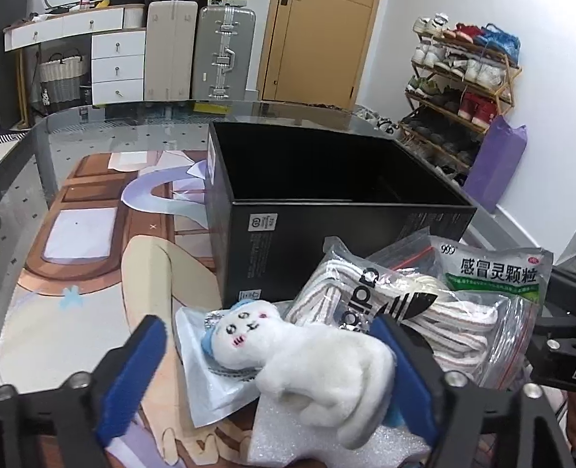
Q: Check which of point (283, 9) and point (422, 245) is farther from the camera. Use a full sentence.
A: Between point (422, 245) and point (283, 9), the one that lies farther from the camera is point (283, 9).
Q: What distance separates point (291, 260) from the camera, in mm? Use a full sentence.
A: The image puts point (291, 260) at a depth of 158 mm.
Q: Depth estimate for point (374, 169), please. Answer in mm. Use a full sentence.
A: Looking through the camera, point (374, 169) is about 281 mm away.
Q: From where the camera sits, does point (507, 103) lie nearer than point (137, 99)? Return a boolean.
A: True
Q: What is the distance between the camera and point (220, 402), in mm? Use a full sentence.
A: Point (220, 402) has a depth from the camera of 109 mm.
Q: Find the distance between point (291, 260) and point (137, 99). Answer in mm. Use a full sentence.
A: The actual distance between point (291, 260) and point (137, 99) is close to 1888 mm.
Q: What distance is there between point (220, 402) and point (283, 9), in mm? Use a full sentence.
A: The estimated distance from point (283, 9) to point (220, 402) is 2481 mm.
